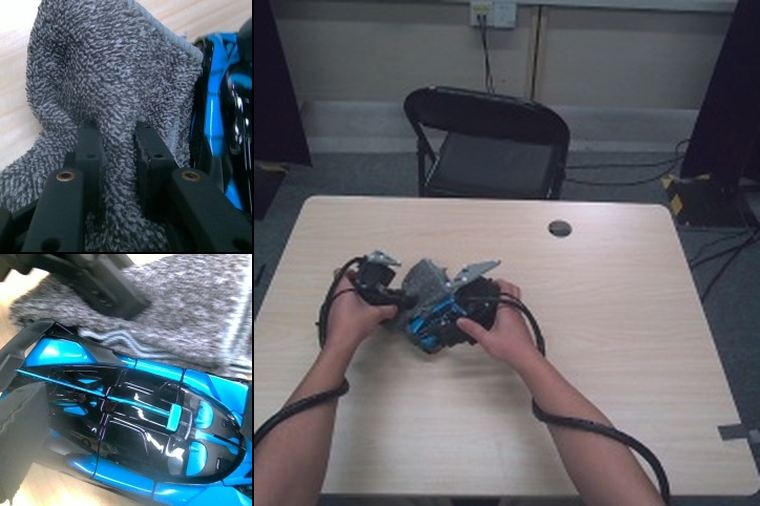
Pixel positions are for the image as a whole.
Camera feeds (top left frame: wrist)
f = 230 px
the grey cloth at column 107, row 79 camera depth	90 millimeters
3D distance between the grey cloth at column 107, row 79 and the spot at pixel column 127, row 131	22 millimeters
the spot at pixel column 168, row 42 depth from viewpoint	106 millimeters
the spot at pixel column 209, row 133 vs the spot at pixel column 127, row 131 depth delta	27 millimeters
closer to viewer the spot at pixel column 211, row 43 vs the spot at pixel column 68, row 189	The spot at pixel column 68, row 189
